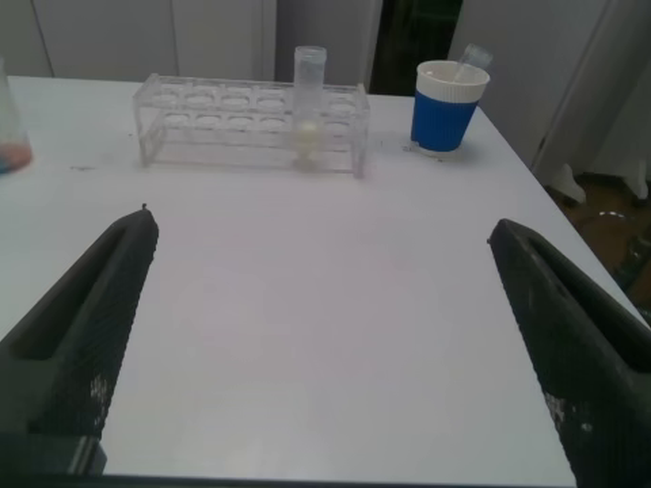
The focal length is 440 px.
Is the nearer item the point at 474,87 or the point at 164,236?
the point at 164,236

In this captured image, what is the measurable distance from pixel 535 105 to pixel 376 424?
1.562m

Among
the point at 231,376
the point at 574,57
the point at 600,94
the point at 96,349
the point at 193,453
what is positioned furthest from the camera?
the point at 600,94

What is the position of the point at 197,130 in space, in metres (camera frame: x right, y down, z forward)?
(-0.139, -0.122, 0.465)

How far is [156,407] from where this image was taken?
253 mm

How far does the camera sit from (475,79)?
0.501 meters

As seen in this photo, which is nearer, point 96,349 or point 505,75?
point 96,349

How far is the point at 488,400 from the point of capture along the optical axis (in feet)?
0.929

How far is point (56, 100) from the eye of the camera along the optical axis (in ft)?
1.860

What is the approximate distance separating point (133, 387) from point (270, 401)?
0.281 ft

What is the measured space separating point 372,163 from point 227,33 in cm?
84.0

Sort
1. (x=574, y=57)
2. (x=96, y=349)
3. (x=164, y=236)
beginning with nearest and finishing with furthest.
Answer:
1. (x=96, y=349)
2. (x=164, y=236)
3. (x=574, y=57)

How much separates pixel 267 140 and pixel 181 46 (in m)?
0.998

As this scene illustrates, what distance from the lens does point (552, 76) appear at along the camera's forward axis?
1479 millimetres

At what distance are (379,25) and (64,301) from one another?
1.224m

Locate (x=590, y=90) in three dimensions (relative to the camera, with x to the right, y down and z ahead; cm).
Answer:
(87.6, -51.2, 154.0)

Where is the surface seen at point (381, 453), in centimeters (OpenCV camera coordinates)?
(3.1, 11.8, 25.0)

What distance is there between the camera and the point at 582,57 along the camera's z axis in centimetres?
140.9

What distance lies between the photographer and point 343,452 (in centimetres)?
24.8

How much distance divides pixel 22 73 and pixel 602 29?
1.747 meters

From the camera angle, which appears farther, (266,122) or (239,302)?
(266,122)

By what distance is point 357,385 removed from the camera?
0.920 ft

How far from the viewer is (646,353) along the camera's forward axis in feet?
0.281
